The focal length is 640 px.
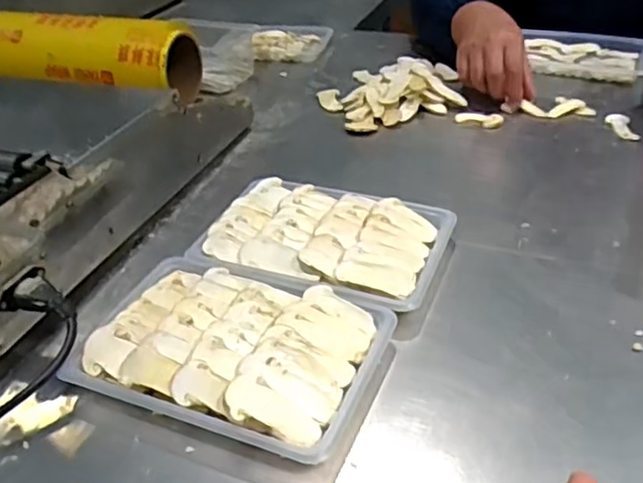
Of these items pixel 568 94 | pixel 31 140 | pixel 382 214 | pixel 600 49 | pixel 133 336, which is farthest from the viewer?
pixel 600 49

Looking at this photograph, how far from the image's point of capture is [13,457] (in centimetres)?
41.5

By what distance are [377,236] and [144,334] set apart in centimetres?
21.2

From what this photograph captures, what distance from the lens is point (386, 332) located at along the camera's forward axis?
464 mm

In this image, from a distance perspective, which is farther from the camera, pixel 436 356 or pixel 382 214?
pixel 382 214

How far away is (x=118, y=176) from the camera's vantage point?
0.688 m

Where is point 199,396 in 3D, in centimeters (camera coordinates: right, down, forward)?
(-8.0, 10.2, 41.8)

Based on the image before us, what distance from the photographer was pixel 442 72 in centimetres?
91.9

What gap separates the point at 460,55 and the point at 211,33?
1.372 ft

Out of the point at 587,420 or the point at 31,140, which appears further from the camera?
the point at 31,140

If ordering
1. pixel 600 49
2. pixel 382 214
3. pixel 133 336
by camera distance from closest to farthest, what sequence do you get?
pixel 133 336 < pixel 382 214 < pixel 600 49

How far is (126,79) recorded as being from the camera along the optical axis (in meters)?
0.724

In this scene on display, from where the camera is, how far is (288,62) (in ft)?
3.364

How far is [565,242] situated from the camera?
57.9cm

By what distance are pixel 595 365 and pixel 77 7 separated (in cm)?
104.1

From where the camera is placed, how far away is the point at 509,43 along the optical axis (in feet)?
2.609

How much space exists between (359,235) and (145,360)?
0.697 ft

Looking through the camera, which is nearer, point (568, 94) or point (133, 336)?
point (133, 336)

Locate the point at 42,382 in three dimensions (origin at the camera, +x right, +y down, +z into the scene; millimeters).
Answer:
(-196, 99, 447)

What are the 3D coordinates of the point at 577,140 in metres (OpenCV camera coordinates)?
(0.296, -0.117, 0.736)

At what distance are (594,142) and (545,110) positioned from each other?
0.307 feet

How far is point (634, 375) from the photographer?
44.8cm

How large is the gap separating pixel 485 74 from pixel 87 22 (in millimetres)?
486
